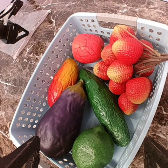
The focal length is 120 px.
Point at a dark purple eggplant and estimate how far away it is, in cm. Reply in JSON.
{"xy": [61, 126], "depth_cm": 17.4}
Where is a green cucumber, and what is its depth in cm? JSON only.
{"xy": [105, 105], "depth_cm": 19.1}
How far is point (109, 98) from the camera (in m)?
0.20
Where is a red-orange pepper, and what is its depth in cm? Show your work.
Position in the image: (62, 81)
Endpoints: (48, 103), (76, 63)
Apparent size = sqrt((76 - 48)**2 + (103 - 63)**2) = 49 px
Physical size ~ 10.1 cm
Depth = focal length * physical size / apparent size = 120 * 10.1 / 49 = 24.7 cm
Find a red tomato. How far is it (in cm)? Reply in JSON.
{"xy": [88, 47], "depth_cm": 22.1}
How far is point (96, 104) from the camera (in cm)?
19.7
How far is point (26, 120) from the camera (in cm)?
21.5
